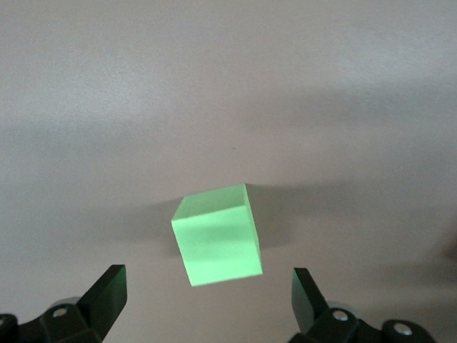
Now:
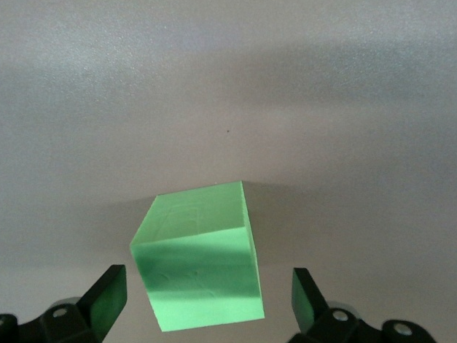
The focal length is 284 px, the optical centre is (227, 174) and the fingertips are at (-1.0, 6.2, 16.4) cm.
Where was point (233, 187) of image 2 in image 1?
[239, 186]
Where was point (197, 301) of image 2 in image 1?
[216, 261]
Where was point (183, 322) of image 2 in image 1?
[206, 278]
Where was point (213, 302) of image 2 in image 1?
[226, 262]
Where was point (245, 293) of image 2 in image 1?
[248, 253]
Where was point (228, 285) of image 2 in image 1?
[236, 248]
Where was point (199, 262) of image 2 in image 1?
[216, 232]
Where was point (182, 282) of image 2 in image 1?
[205, 246]
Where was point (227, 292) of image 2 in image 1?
[235, 254]
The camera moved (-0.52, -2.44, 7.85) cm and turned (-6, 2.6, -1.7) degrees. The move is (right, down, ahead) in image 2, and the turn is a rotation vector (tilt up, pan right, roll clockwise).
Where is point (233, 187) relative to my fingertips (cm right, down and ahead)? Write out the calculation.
Match in image 1: (239, 186)
Lens distortion: small
Without the rotation = (239, 186) rotated by (6, -2.6, 1.7) degrees = (226, 156)
Parallax in y = 156 - 187 = -31 px
Pixels from centre = 156 - 174 = -18 px
Depth = (focal length * move down - pixels from centre * move ahead) / parallax = (284 * (-2.44) - (-18) * 7.85) / (-31) = (-692.96 - (-141.3)) / (-31) = -551.66 / (-31) = 17.8 cm
Right of the camera = (x - centre x) * depth / focal length = (233 - 227) * 17.8 / 284 = 0.4 cm
Down from the camera = (y - centre y) * depth / focal length = (187 - 174) * 17.8 / 284 = 0.8 cm
Offset = (right, down, depth) - fingertips = (0.4, 0.8, 17.8) - (-1.0, 6.2, 16.4) = (1.4, -5.4, 1.4) cm
Would closing now pinch that exact spot? no
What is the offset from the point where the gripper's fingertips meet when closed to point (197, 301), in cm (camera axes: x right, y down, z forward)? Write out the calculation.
Match in image 1: (216, 261)
Lens distortion: small
Without the rotation = (216, 261) rotated by (6, -2.6, 1.7) degrees = (201, 229)
Parallax in y = 229 - 301 = -72 px
Pixels from centre = 229 - 174 = 55 px
Depth = (focal length * move down - pixels from centre * move ahead) / parallax = (284 * (-2.44) - 55 * 7.85) / (-72) = (-692.96 - 431.75) / (-72) = -1124.71 / (-72) = 15.6 cm
Right of the camera = (x - centre x) * depth / focal length = (197 - 227) * 15.6 / 284 = -1.6 cm
Down from the camera = (y - centre y) * depth / focal length = (301 - 174) * 15.6 / 284 = 7.0 cm
Offset = (right, down, depth) - fingertips = (-1.6, 7.0, 15.6) - (-1.0, 6.2, 16.4) = (-0.6, 0.8, -0.8) cm
Would closing now pinch that exact spot? yes
